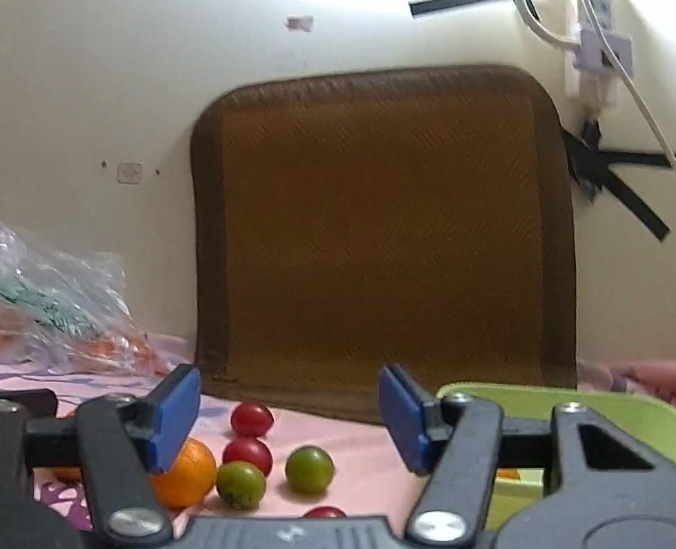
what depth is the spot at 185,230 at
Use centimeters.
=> 55.4
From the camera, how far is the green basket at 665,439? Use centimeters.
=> 28.3
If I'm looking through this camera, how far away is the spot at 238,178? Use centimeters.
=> 52.6
